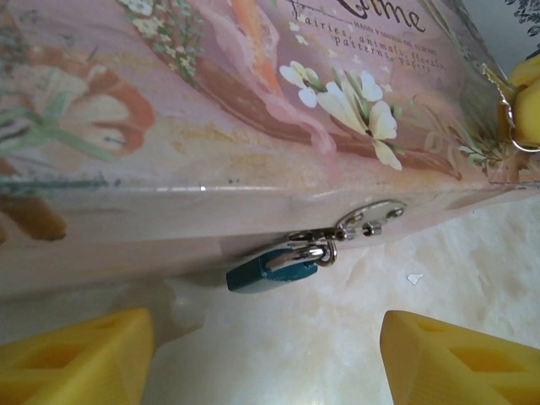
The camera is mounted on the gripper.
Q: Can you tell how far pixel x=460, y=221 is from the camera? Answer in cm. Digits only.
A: 25.4
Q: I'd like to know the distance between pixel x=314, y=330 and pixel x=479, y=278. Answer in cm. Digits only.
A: 15.7
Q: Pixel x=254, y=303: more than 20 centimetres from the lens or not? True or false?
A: False
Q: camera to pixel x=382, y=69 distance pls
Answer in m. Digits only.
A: 0.100
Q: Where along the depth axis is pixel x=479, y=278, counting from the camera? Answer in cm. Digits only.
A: 23.6
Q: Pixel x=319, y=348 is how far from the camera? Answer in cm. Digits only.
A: 14.9
